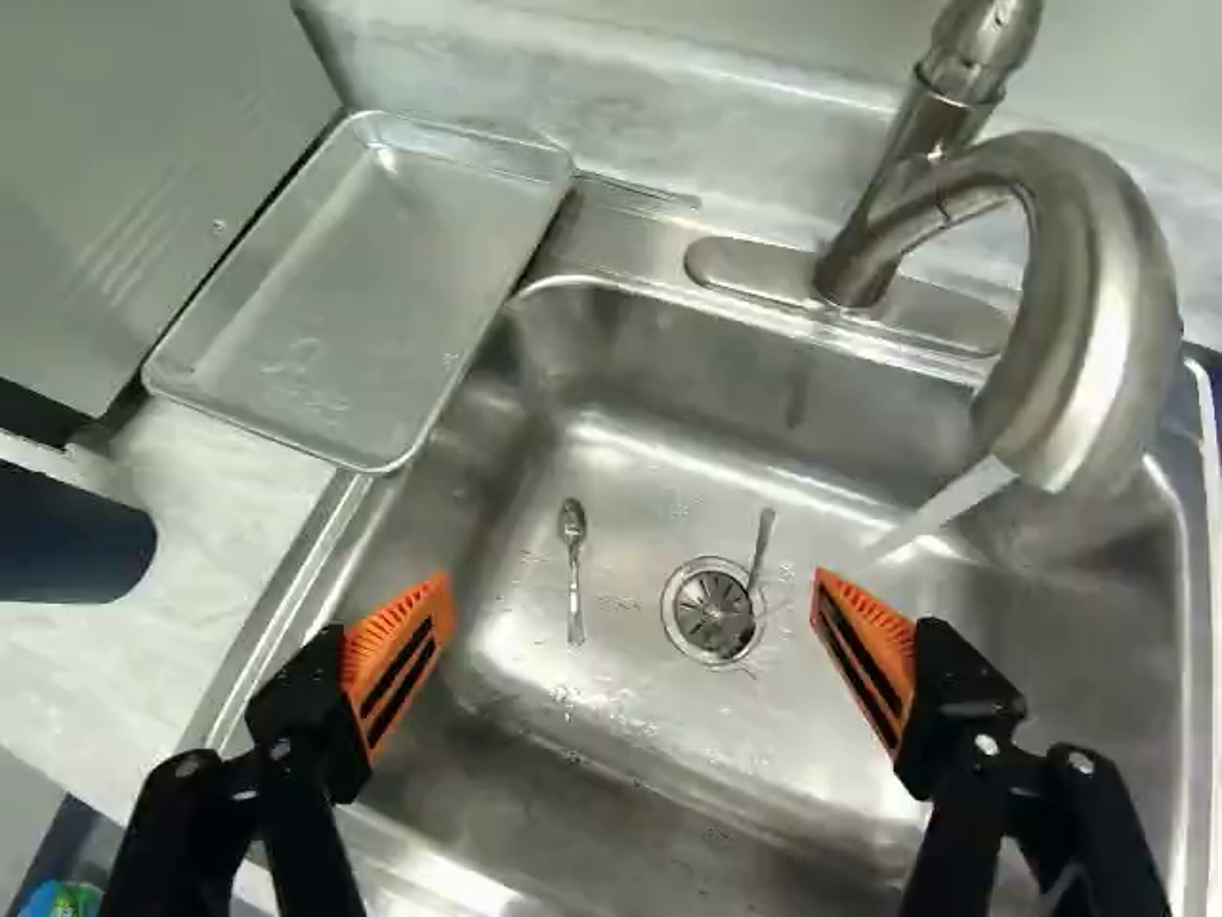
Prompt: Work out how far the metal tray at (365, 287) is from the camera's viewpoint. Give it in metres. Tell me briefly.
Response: The camera is separated from the metal tray at (365, 287) by 0.386 m.

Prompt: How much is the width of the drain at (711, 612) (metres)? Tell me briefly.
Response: The true width of the drain at (711, 612) is 0.102 m.

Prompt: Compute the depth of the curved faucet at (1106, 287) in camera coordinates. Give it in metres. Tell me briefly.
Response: The z-distance from the camera to the curved faucet at (1106, 287) is 0.132 m.

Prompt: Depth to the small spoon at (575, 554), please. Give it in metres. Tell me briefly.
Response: The small spoon at (575, 554) is at a depth of 0.521 m.

